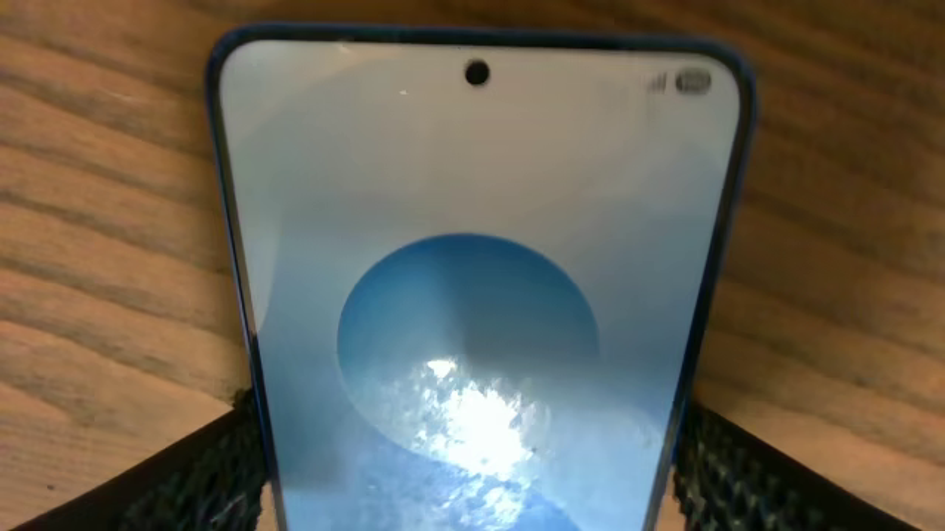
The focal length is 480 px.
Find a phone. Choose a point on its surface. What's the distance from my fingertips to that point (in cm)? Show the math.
Where the fingertips would meet: pixel (471, 435), depth ≈ 9.5 cm
Phone: pixel (480, 176), depth ≈ 6.6 cm
Ahead = object depth - fingertip depth = 6.6 - 9.5 = -2.9 cm
Right of the fingertips ≈ 0.2 cm
Down from the fingertips ≈ -4.6 cm
Total distance = sqrt(ahead^2 + right^2 + down^2) = sqrt((-2.9)^2 + 0.2^2 + (-4.6)^2) = 5.4 cm
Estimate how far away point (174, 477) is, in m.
0.07
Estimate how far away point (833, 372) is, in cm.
8.9
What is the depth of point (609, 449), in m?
0.08
